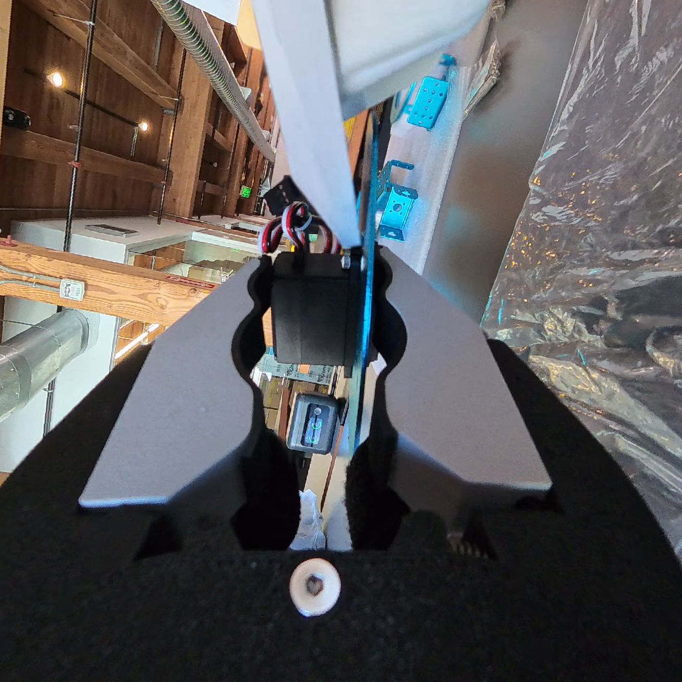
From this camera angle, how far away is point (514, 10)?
0.246m

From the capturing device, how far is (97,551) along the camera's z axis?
5.9 cm

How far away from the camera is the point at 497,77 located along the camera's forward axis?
0.831ft

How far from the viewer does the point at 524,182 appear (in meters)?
0.207

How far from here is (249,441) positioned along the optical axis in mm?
73

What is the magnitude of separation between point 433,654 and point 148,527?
39mm

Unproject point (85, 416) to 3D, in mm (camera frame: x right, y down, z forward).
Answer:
(-46, 12, 76)

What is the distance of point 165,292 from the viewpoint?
2537 millimetres

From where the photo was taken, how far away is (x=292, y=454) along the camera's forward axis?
5.916 feet

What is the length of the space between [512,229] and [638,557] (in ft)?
0.591

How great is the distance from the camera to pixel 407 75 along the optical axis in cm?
13.9

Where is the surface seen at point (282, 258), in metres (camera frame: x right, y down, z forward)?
(-0.021, -0.031, 0.146)

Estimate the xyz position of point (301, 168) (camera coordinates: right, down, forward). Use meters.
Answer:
(-0.011, -0.049, 0.110)

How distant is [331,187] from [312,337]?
0.059 m

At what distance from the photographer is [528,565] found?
60 mm
